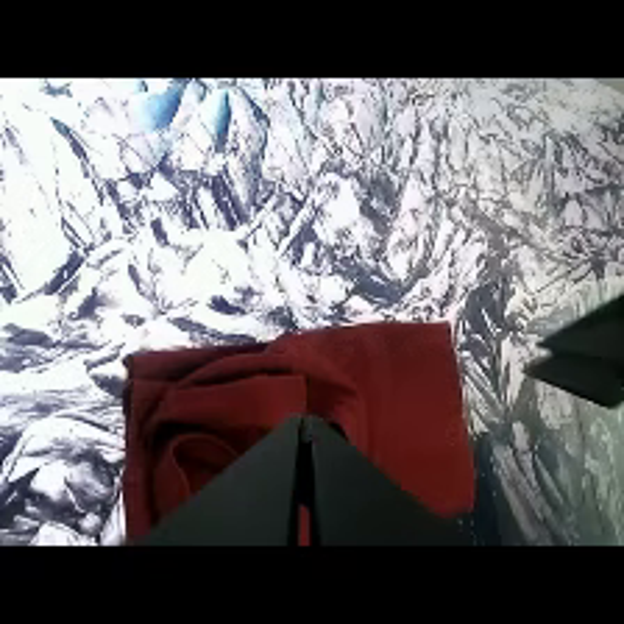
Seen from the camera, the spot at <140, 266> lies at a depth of 46.9 centimetres.
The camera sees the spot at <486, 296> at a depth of 69.0 centimetres.
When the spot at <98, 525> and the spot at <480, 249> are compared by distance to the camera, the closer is the spot at <98, 525>.
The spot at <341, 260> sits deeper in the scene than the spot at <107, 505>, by 15.1 centimetres.
